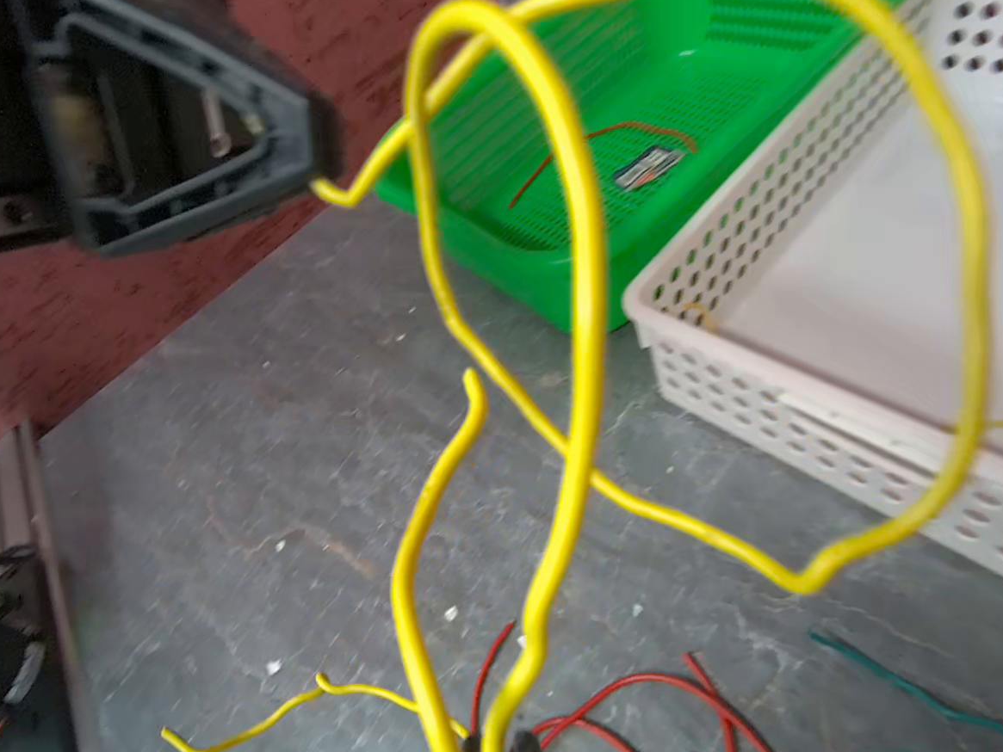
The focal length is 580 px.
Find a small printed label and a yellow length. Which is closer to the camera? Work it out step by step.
Small printed label: pixel (640, 170), depth ≈ 47.9 cm
Yellow length: pixel (186, 748), depth ≈ 34.1 cm
Compare the depths: 34.1 < 47.9
Closer: yellow length
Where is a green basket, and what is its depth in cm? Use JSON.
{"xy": [697, 59], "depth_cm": 54.2}
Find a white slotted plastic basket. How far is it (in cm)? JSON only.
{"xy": [795, 249], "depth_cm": 38.3}
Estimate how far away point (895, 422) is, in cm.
22.0
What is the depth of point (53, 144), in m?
0.147
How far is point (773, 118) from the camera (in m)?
0.330
